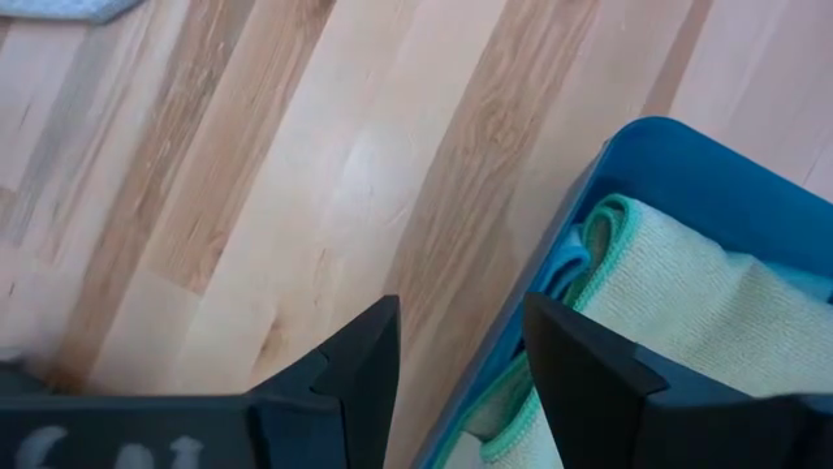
* **hand lateral shift for the green towel at 677,300 (meters):** right: 0.095
* **end effector approach distance the green towel at 677,300 (meters):** 0.057
